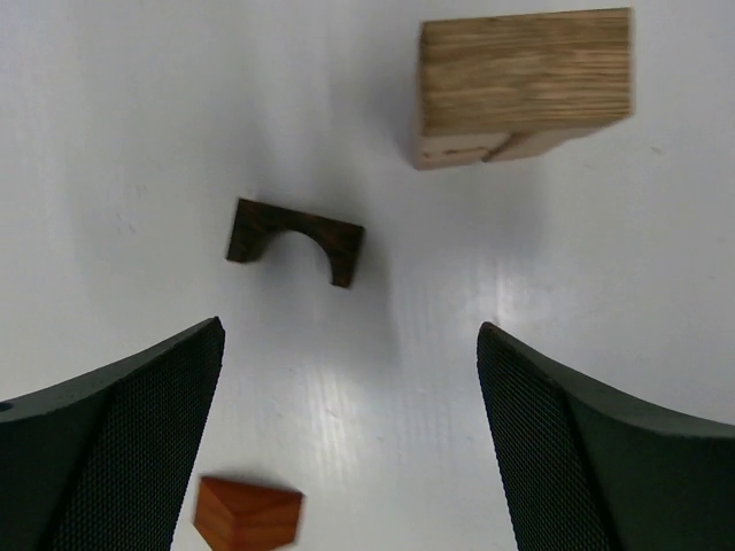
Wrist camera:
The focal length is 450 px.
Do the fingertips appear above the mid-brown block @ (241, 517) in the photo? Yes.
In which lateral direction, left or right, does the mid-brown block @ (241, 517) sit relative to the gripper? To center on the mid-brown block @ (241, 517), the arm must translate left.
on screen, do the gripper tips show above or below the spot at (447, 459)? In the image, the gripper tips are above the spot at (447, 459).
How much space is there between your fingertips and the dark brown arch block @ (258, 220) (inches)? The distance from the fingertips to the dark brown arch block @ (258, 220) is 3.2 in.
